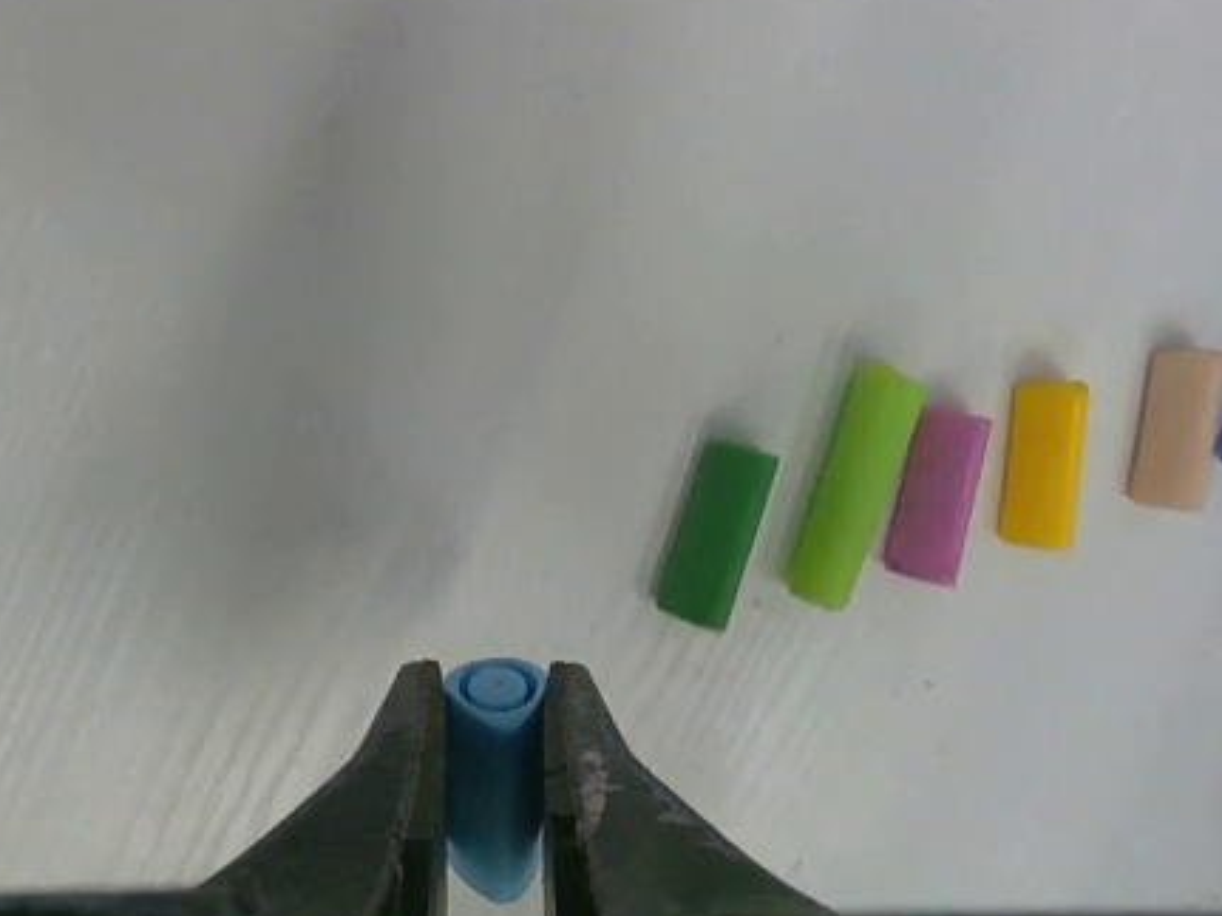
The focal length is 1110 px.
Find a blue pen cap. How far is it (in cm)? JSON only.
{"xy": [494, 696], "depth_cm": 13.0}
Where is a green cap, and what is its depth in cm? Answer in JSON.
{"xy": [880, 412], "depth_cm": 18.4}
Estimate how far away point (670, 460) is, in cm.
18.2
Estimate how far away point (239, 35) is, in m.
0.143
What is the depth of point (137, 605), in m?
0.159
